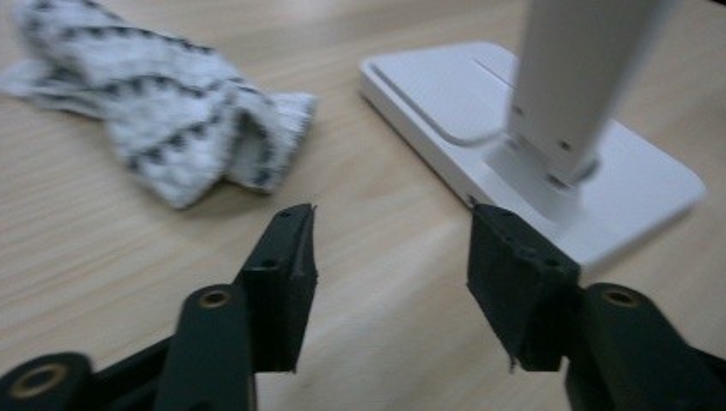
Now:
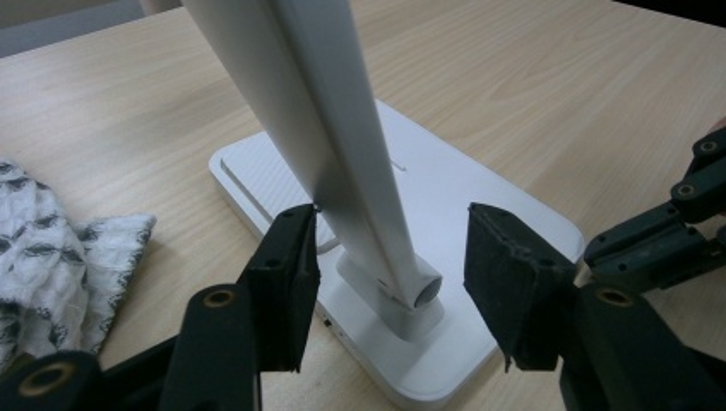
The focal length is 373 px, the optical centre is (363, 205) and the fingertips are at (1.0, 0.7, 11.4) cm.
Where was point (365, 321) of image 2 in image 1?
[511, 198]
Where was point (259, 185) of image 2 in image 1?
[413, 88]
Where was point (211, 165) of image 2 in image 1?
[363, 68]
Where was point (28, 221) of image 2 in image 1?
[222, 79]
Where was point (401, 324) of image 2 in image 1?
[544, 204]
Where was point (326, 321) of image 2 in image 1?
[466, 199]
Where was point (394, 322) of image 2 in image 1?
[537, 202]
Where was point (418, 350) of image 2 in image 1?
[560, 228]
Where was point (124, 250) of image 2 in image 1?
[294, 117]
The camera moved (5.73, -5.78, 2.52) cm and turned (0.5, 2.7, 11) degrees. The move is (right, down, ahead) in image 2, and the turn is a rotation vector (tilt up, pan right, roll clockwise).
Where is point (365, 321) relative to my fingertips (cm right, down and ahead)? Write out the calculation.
Same point in image 1: (511, 198)
Lens distortion: small
Without the rotation = (511, 198) rotated by (-0.5, -2.7, -11) degrees = (487, 175)
Shift in y = 175 − 321 = -146 px
Pixels from centre = 175 − 205 = -30 px
Depth = (focal length × move down − pixels from centre × move ahead) ÷ shift = (373 × (-5.78) − (-30) × 2.52) ÷ (-146) = (-2155.94 − (-75.6)) ÷ (-146) = -2080.34 ÷ (-146) = 14.2 cm
Right of the camera = (x − centre x) × depth ÷ focal length = (365 − 363) × 14.2 ÷ 373 = 0.1 cm
Down from the camera = (y − centre y) × depth ÷ focal length = (321 − 205) × 14.2 ÷ 373 = 4.4 cm
Offset = (right, down, depth) − fingertips = (0.1, 4.4, 14.2) − (1.0, 0.7, 11.4) = (-0.9, 3.7, 2.8) cm
Between the fingers? no
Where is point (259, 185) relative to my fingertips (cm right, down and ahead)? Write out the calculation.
Same point in image 1: (413, 88)
Lens distortion: small
Without the rotation = (413, 88) rotated by (-0.5, -2.7, -11) degrees = (372, 86)
Shift in x = 372 − 259 = 113 px
Pixels from centre = 372 − 363 = 9 px
Depth = (focal length × move right − pixels from centre × move ahead) ÷ shift = (373 × 5.73 − 9 × 2.52) ÷ 113 = (2137.29 − 22.68) ÷ 113 = 2114.61 ÷ 113 = 18.7 cm
Right of the camera = (x − centre x) × depth ÷ focal length = (259 − 363) × 18.7 ÷ 373 = -5.2 cm
Down from the camera = (y − centre y) × depth ÷ focal length = (185 − 205) × 18.7 ÷ 373 = -1.0 cm
Offset = (right, down, depth) − fingertips = (-5.2, -1.0, 18.7) − (1.0, 0.7, 11.4) = (-6.2, -1.7, 7.3) cm
Between the fingers? no
